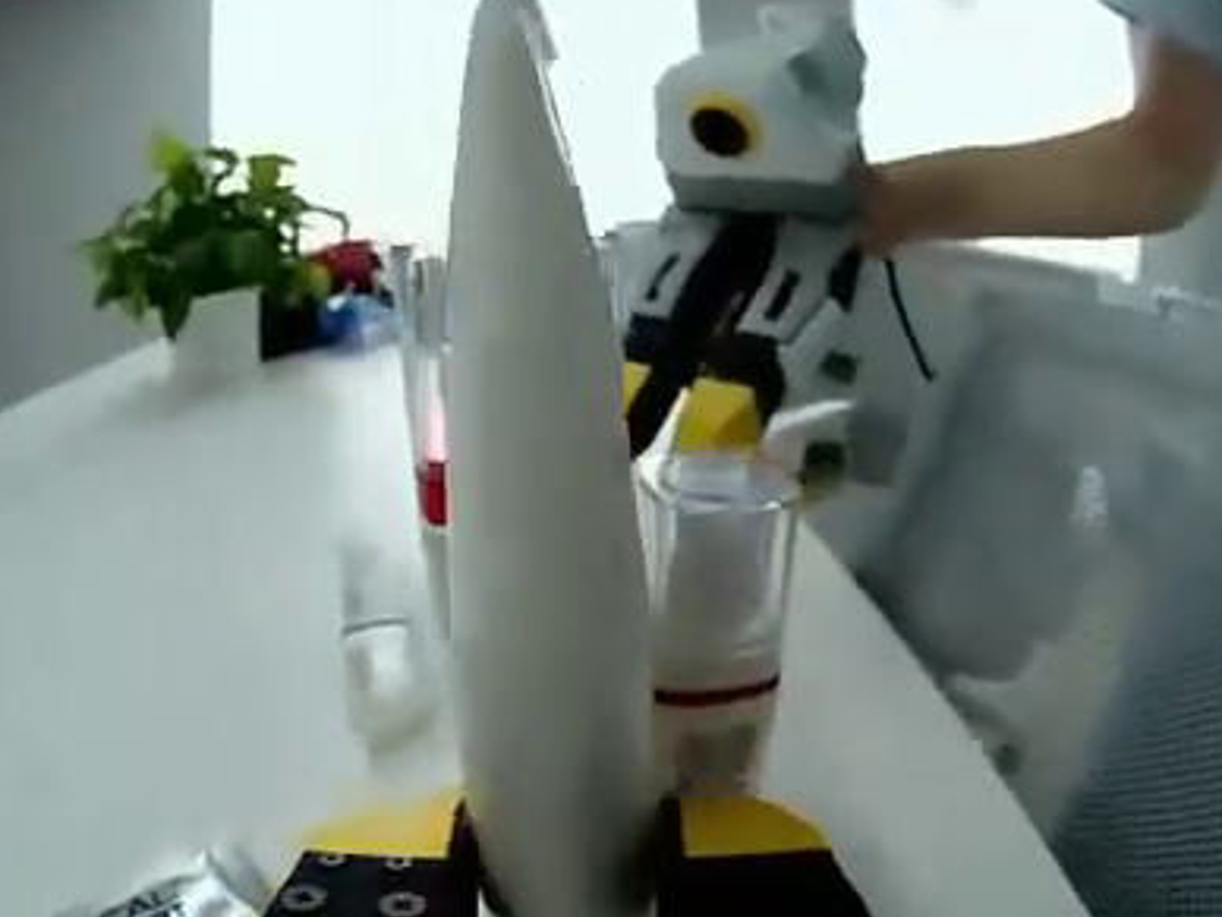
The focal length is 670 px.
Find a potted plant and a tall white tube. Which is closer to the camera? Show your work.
Potted plant: pixel (196, 253), depth ≈ 73.9 cm
Tall white tube: pixel (546, 521), depth ≈ 7.5 cm
Comparison: 7.5 < 73.9
Closer to the camera: tall white tube
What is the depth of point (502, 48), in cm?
6.0
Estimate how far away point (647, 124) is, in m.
1.966
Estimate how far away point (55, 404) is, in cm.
90.7
